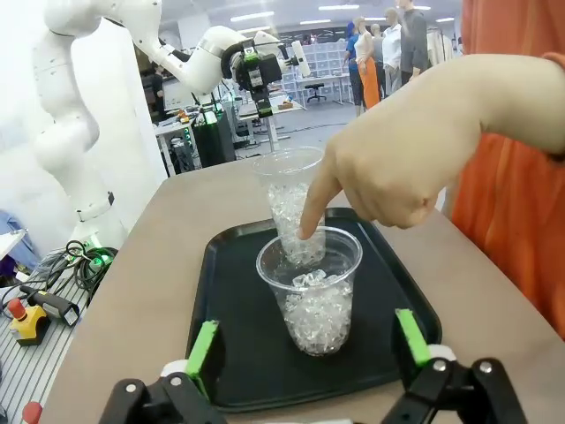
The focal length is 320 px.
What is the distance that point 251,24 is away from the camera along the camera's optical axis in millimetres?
4635

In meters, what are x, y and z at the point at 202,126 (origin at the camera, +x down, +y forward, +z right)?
(-0.843, 2.707, -0.646)

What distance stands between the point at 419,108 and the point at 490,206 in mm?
276

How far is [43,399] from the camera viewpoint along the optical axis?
39.2 centimetres

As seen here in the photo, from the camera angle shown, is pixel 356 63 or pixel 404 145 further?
pixel 356 63

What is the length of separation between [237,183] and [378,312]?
52.7cm

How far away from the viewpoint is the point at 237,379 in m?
0.279

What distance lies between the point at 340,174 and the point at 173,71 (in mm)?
639

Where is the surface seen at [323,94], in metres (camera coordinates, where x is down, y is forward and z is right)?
(-2.255, 5.319, 0.838)

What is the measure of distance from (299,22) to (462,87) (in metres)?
5.609

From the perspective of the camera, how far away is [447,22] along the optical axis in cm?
465.7

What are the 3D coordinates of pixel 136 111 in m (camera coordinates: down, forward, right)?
(-0.619, 1.618, -0.781)

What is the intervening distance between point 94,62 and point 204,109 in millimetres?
1454

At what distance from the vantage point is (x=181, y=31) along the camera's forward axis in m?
4.539

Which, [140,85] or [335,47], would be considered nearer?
[140,85]

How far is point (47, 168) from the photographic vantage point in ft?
2.021

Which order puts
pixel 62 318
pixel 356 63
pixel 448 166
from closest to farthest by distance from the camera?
pixel 448 166 → pixel 62 318 → pixel 356 63

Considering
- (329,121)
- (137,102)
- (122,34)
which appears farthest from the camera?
(329,121)

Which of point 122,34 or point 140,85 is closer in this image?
point 122,34

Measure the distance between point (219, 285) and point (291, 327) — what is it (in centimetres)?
16.7

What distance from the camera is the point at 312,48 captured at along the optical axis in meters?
4.937

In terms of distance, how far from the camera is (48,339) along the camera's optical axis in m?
0.538

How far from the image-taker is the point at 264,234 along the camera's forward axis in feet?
1.688
